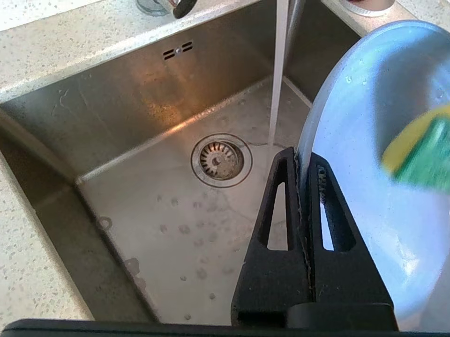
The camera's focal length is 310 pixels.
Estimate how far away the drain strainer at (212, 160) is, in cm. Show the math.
Physical size ≈ 11.9 cm
Opposite edges: (191, 160), (251, 160)
Apparent size = 251 - 191 = 60 px
Distance from the camera = focal length * physical size / apparent size = 310 * 11.9 / 60 = 61.5 cm
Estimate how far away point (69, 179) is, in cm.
53.2
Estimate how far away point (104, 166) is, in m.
0.574
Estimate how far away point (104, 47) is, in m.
0.412
